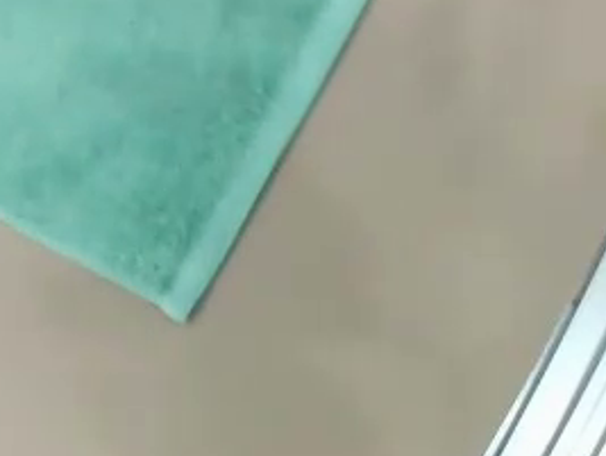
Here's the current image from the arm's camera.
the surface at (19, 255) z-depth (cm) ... 46
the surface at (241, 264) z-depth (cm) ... 43
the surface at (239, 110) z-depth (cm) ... 44
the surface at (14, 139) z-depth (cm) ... 46
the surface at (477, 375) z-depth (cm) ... 41
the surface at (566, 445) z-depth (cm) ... 52
